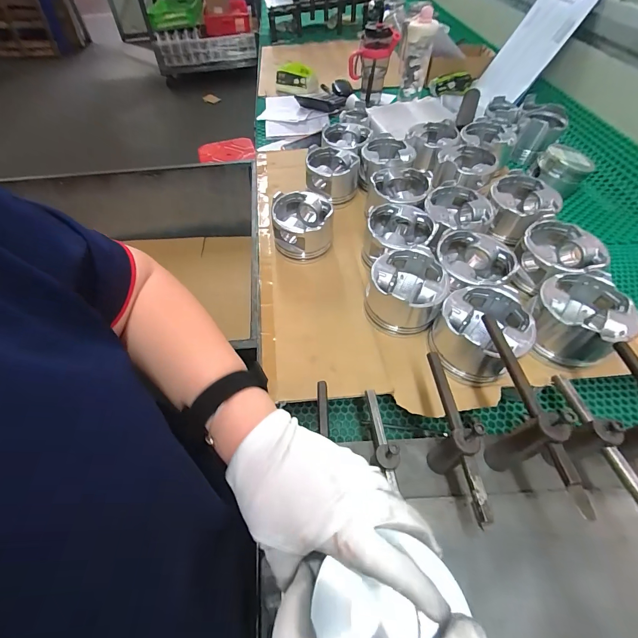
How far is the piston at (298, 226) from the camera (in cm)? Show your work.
Edge pixels: (303, 191), (303, 261)
Physical size ≈ 12.1 cm
Apparent size = 261 - 191 = 70 px
Focal length ≈ 330 px
Distance = focal length · physical size / apparent size = 330 · 12.1 / 70 = 57.0 cm
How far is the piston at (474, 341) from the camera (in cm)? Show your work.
Edge pixels: (445, 369), (519, 300)
Physical size ≈ 12.8 cm
Apparent size = √((519 - 445)² + (369 - 300)²) = 101 px
Distance = focal length · physical size / apparent size = 330 · 12.8 / 101 = 41.8 cm
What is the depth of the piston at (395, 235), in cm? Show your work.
Edge pixels: (364, 233), (436, 233)
Physical size ≈ 11.7 cm
Apparent size = 436 - 364 = 72 px
Distance = focal length · physical size / apparent size = 330 · 11.7 / 72 = 53.6 cm
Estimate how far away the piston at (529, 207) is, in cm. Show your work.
Edge pixels: (492, 233), (552, 188)
Physical size ≈ 12.6 cm
Apparent size = √((552 - 492)² + (233 - 188)²) = 75 px
Distance = focal length · physical size / apparent size = 330 · 12.6 / 75 = 55.4 cm
